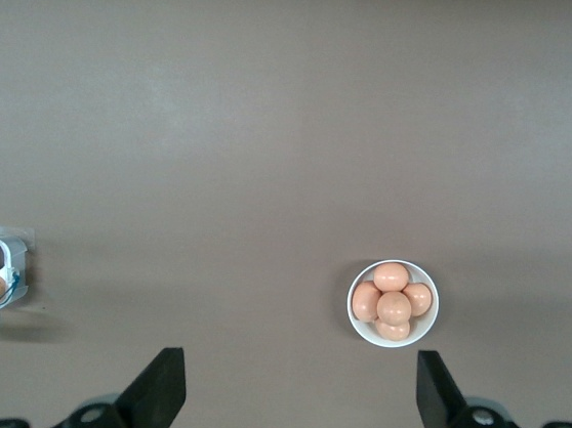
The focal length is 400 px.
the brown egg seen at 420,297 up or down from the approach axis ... down
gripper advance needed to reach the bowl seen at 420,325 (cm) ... 34.1
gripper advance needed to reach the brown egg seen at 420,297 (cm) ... 33.6
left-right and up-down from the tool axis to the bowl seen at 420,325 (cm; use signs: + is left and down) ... -13.2, 12.5
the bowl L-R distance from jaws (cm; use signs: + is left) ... -13.2
